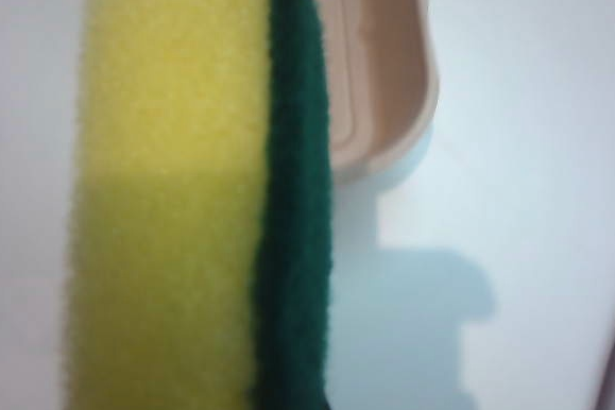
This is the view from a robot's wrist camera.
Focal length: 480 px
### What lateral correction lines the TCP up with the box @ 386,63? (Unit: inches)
1.4 inches to the right.

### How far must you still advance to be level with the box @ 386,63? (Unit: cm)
16.5 centimeters.

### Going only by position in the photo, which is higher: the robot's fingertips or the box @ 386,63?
The box @ 386,63.

